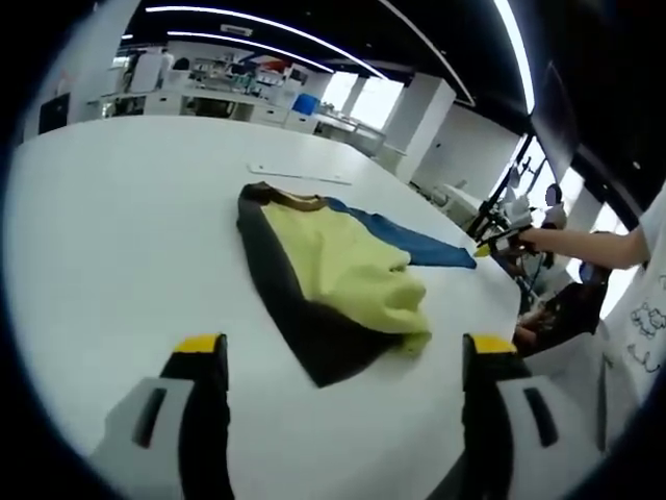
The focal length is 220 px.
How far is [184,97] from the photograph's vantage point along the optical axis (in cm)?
137.2

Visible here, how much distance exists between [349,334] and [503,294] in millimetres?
528

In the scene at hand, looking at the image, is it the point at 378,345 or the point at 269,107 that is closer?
the point at 378,345

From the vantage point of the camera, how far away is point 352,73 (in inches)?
209.73

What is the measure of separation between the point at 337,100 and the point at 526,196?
6.948 meters

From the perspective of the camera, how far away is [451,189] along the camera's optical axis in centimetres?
215.3

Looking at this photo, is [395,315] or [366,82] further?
[366,82]

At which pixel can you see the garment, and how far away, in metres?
(333, 271), 0.242 metres

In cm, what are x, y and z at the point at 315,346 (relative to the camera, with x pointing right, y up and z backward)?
(-2.4, -9.2, -18.4)

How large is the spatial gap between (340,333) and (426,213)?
63.8 centimetres

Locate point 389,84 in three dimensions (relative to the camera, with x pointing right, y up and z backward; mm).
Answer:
(1265, 4299, -4665)

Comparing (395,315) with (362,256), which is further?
(362,256)

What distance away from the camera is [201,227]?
242 mm

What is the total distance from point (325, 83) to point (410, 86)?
3486 mm

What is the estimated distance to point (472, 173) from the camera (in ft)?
13.420

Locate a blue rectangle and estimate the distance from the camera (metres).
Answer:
(416,242), 0.478 metres

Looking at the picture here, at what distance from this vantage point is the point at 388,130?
4208 mm

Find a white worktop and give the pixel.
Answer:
[95,240]

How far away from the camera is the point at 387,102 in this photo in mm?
4764

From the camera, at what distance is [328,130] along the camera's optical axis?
3.078 meters
